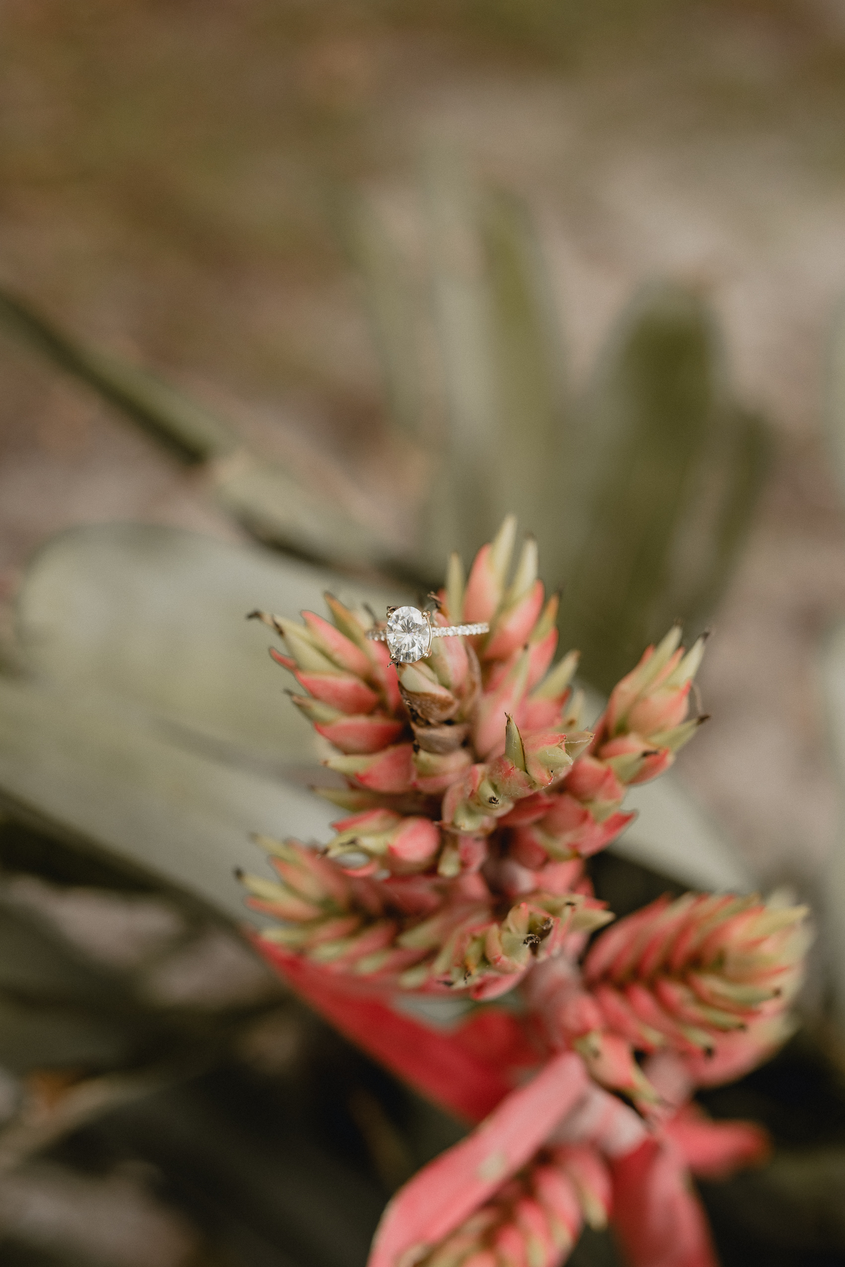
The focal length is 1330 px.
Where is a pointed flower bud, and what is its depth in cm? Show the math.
Pixel: (696, 970)
Opposite edges: (595, 992), (807, 944)
Apparent size = sqrt((807 - 595)^2 + (992 - 944)^2) = 217 px
Actual size ≈ 3.7 cm
Distance = focal length * actual size / apparent size = 1330 * 3.7 / 217 = 22.7 cm
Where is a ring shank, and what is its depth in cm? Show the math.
Pixel: (439, 631)
Opposite edges: (366, 635), (489, 627)
Apparent size = sqrt((489 - 366)^2 + (635 - 627)^2) = 123 px
Actual size ≈ 1.9 cm
Distance = focal length * actual size / apparent size = 1330 * 1.9 / 123 = 20.5 cm
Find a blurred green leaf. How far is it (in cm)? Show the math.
Pixel: (657, 482)
Opposite edges: (607, 687), (687, 291)
Apparent size = sqrt((687 - 607)^2 + (687 - 291)^2) = 404 px
Actual size ≈ 11.3 cm
Distance = focal length * actual size / apparent size = 1330 * 11.3 / 404 = 37.2 cm
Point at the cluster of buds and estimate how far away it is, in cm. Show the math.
Pixel: (466, 788)
Opposite edges: (390, 982), (535, 545)
Apparent size = sqrt((535 - 390)^2 + (982 - 545)^2) = 460 px
Actual size ≈ 7.2 cm
Distance = focal length * actual size / apparent size = 1330 * 7.2 / 460 = 20.8 cm
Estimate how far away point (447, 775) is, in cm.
20.3
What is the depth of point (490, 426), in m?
0.447
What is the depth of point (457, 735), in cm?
20.2
